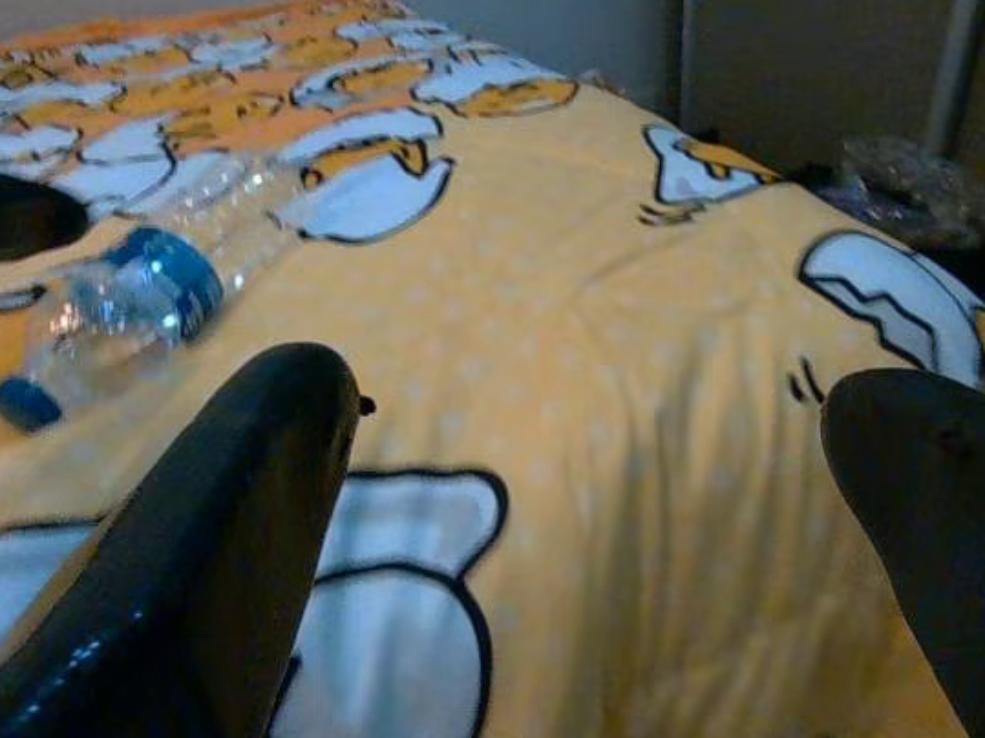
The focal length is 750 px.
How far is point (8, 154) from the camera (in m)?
0.71
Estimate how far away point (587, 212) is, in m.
0.46
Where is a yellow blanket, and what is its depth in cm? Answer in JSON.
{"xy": [600, 563], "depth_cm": 31.1}
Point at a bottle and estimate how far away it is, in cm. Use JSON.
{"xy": [121, 309], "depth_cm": 36.2}
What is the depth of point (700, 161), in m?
0.52
